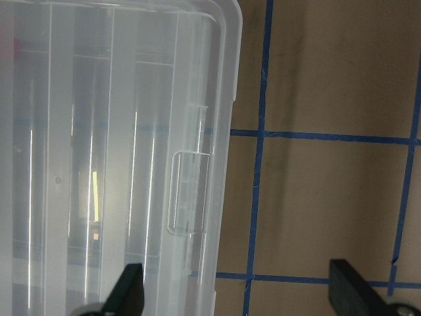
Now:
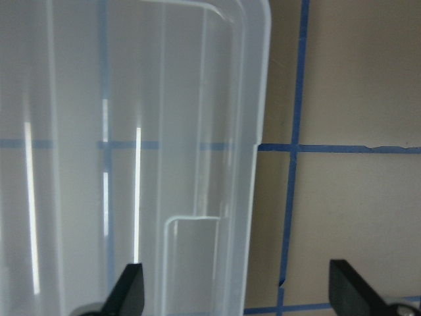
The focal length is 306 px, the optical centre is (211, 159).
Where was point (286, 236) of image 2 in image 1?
[401, 218]
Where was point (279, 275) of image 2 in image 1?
[392, 253]
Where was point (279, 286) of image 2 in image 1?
[393, 263]
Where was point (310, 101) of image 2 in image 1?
out of view
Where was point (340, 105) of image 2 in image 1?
out of view
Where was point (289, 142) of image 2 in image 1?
[408, 137]
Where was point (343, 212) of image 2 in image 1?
out of view
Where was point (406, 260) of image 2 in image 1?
out of view
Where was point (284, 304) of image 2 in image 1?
[396, 281]
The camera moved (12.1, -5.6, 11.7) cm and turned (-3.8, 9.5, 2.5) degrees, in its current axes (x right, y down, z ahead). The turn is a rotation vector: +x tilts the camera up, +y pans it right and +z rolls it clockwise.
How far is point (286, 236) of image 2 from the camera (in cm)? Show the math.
In image 1: (401, 218)
Lens distortion: small
Corrected for the turn = (401, 218) rotated by (3.8, -9.5, -2.5) degrees = (337, 187)
Shift in x = 337 − 286 = 51 px
Pixels from centre = 337 − 211 = 126 px
Depth = (focal length × move right − pixels from centre × move ahead) / shift = (306 × 12.1 − 126 × 11.7) / 51 = (3702.6 − 1474.2) / 51 = 2228.4 / 51 = 43.7 cm
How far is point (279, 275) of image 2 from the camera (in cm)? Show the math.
In image 1: (392, 253)
Lens distortion: small
Corrected for the turn = (392, 253) rotated by (3.8, -9.5, -2.5) degrees = (330, 219)
Shift in y = 219 − 275 = -56 px
Pixels from centre = 219 − 159 = 60 px
Depth = (focal length × move down − pixels from centre × move ahead) / shift = (306 × (-5.6) − 60 × 11.7) / (-56) = (-1713.6 − 702) / (-56) = -2415.6 / (-56) = 43.1 cm
